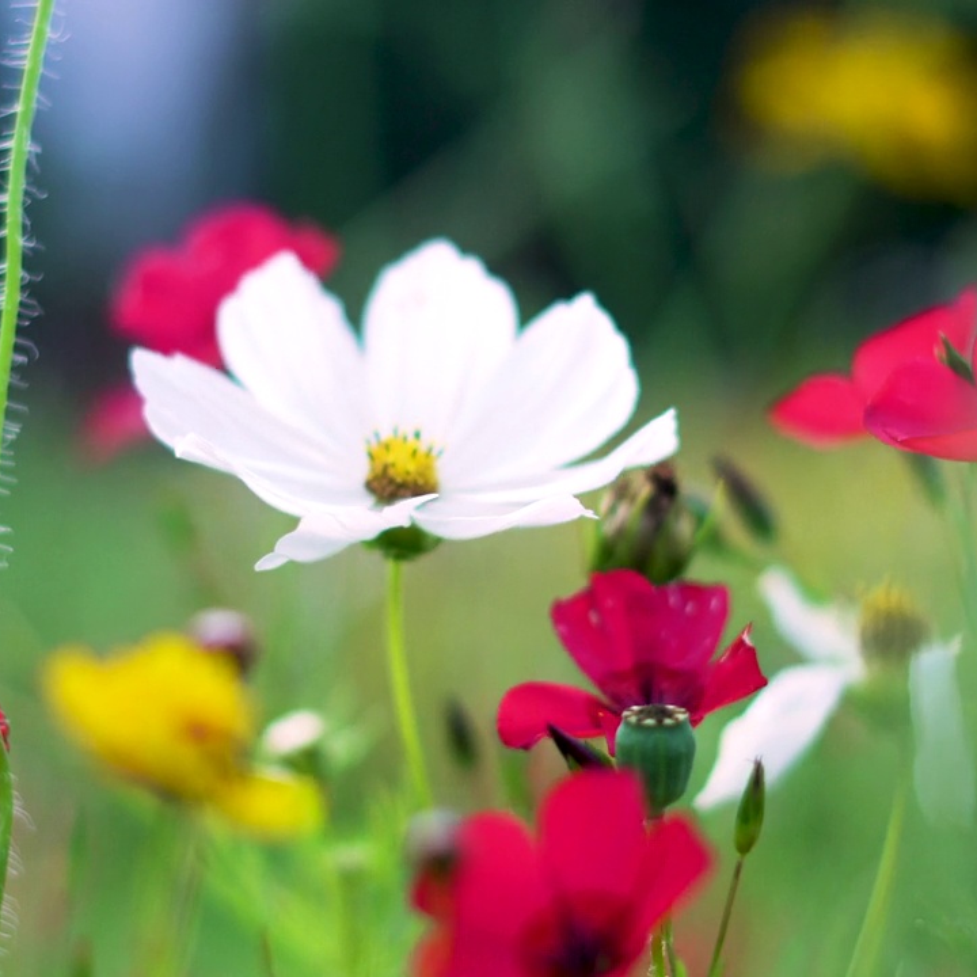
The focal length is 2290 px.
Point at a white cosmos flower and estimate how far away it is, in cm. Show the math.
Location: (406, 403)
Edge pixels: (140, 394), (672, 414)
Size in the image = sqrt((672 - 140)^2 + (414 - 394)^2) = 532 px
Actual size: about 7.4 cm
Distance = focal length * actual size / size in the image = 2290 * 7.4 / 532 = 31.9 cm
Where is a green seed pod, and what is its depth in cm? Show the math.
Location: (658, 752)
Edge pixels: (650, 706), (666, 808)
Size in the image = sqrt((666 - 650)^2 + (808 - 706)^2) = 103 px
Actual size: about 1.1 cm
Distance = focal length * actual size / size in the image = 2290 * 1.1 / 103 = 24.5 cm
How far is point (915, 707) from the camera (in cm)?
32.3
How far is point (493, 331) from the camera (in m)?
0.328
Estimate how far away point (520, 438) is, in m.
0.321
